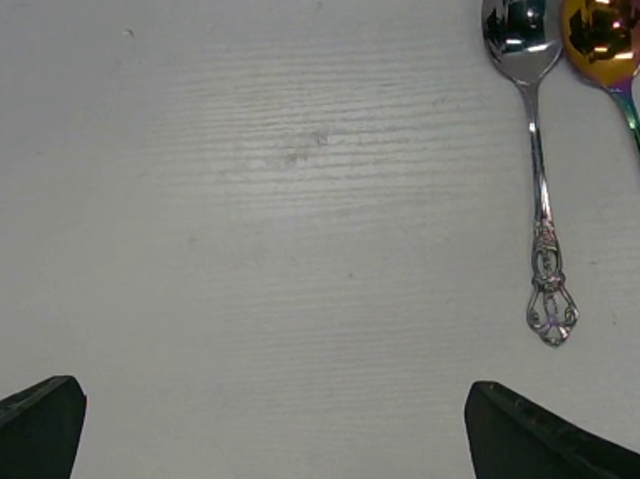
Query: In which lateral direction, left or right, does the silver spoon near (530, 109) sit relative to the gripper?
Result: right
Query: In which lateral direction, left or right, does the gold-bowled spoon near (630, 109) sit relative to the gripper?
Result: right
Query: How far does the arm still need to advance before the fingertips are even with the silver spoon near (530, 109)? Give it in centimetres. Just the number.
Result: 16.1
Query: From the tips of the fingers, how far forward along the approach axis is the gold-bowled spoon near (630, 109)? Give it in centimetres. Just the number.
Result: 15.4
